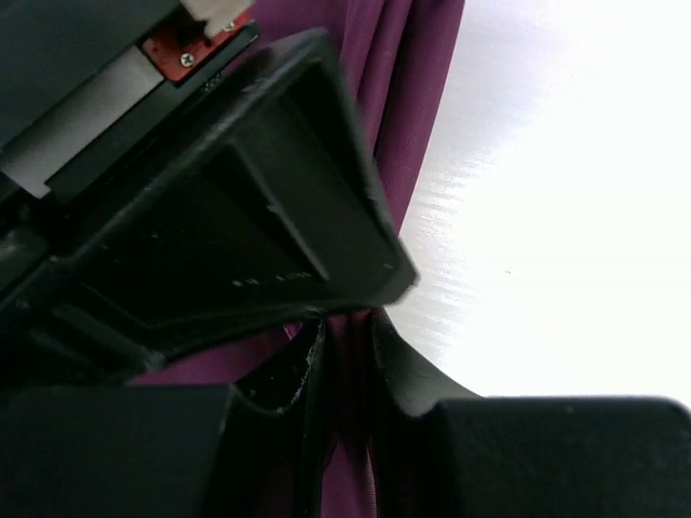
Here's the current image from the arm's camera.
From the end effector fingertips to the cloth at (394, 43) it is nine centimetres.
